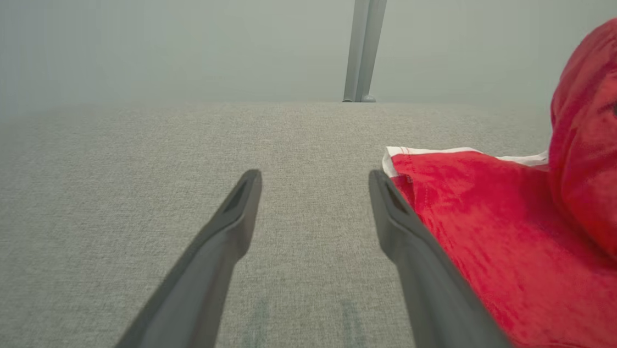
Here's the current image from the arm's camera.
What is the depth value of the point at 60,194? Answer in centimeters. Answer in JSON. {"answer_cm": 20.7}
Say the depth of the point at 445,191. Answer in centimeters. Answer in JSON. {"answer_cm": 21.2}
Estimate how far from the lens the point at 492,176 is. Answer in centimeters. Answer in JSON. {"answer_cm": 21.5}
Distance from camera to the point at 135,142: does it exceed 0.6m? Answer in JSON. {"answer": false}
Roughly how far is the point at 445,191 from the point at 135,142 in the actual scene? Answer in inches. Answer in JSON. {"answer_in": 11.4}
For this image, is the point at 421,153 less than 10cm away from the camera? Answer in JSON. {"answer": false}
